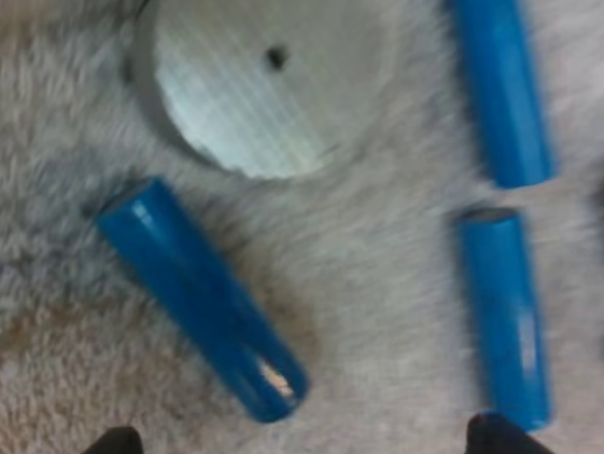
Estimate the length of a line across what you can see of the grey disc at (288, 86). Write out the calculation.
Real size: about 5.3 cm
Edges: (136, 86), (381, 86)
Size in pixels = 381 - 136 = 245 px
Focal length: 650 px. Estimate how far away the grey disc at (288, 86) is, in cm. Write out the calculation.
Distance from the camera = focal length * real size / size in pixels = 650 * 5.3 / 245 = 14.1 cm
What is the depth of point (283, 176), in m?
0.137
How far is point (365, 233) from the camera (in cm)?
17.8
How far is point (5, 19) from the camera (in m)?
0.137
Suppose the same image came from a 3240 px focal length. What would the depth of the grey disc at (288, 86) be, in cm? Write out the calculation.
Distance from the camera = focal length * real size / size in pixels = 3240 * 5.3 / 245 = 70.1 cm
